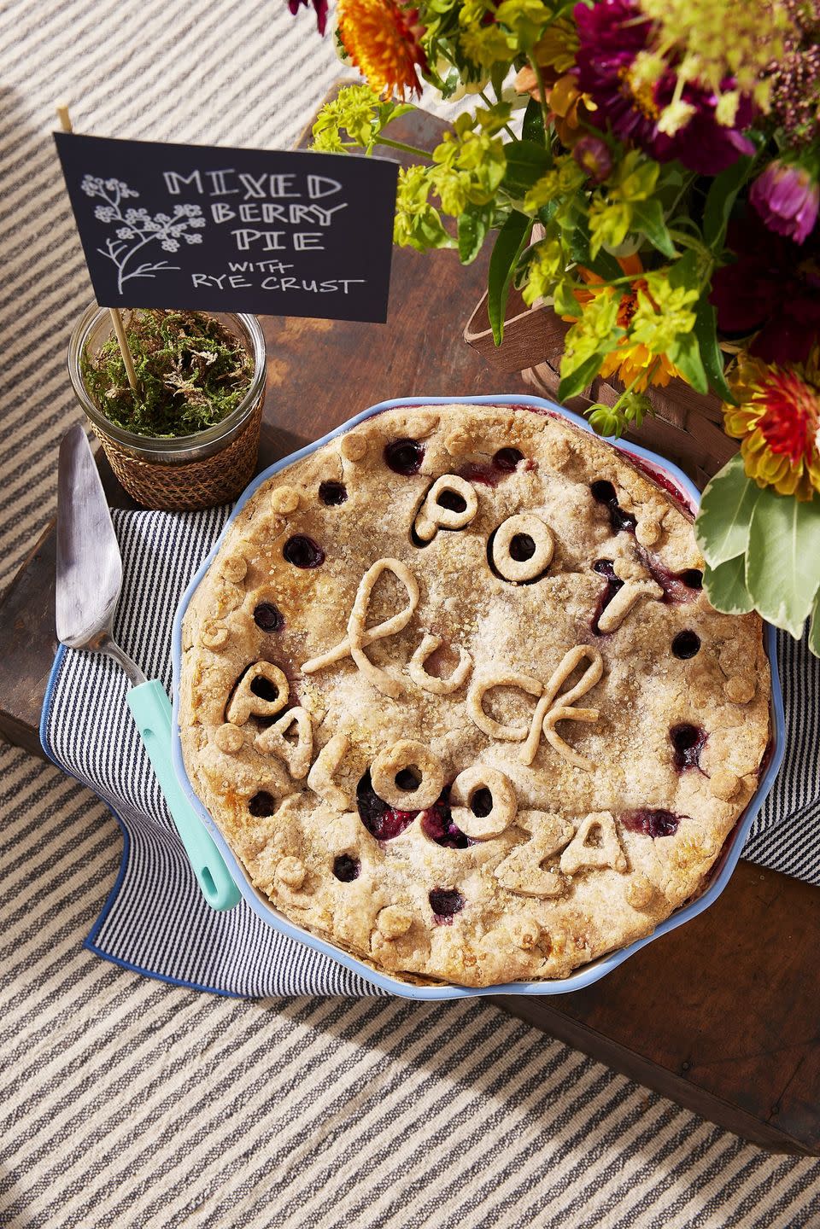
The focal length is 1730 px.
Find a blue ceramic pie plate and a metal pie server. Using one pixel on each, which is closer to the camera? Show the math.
Blue ceramic pie plate: pixel (594, 966), depth ≈ 74.8 cm
Metal pie server: pixel (94, 634), depth ≈ 84.5 cm
Depths: 74.8 < 84.5
Answer: blue ceramic pie plate
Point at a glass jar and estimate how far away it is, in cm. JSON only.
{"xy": [177, 456], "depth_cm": 79.1}
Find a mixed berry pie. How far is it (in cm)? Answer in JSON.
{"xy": [470, 695], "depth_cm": 77.1}
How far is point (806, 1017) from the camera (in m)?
0.861
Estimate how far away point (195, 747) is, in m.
0.757
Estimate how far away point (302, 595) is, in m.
0.780
